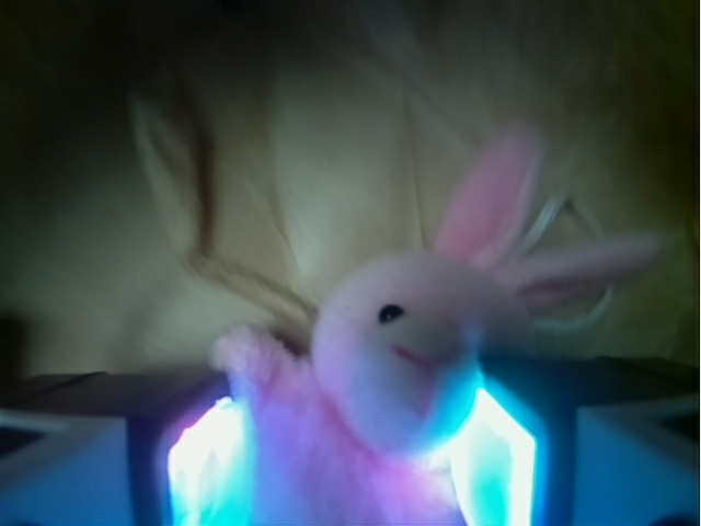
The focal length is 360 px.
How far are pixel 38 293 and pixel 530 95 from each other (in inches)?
4.24

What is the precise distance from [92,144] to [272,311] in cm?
5.2

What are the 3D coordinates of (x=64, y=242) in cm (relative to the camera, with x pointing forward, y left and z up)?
(7.3, 5.7, 0.5)

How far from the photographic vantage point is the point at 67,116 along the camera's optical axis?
71 mm

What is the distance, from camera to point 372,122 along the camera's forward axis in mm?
71

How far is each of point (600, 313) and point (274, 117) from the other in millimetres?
76

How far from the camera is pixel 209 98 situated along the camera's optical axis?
72mm

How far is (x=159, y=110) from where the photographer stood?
0.073 meters

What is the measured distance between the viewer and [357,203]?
0.230ft

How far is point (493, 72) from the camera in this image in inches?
2.62

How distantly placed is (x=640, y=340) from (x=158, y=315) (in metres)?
0.097

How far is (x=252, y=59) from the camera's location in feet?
0.231

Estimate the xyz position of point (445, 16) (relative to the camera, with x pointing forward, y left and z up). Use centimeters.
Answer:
(6.4, -2.1, 4.6)

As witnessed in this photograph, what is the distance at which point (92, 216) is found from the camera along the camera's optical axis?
7.3 cm

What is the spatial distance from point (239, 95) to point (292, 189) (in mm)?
22

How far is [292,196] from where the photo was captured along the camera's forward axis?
69 millimetres

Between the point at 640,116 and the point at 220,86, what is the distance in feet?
0.262

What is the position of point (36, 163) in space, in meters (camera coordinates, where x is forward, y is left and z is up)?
(0.071, 0.063, 0.022)
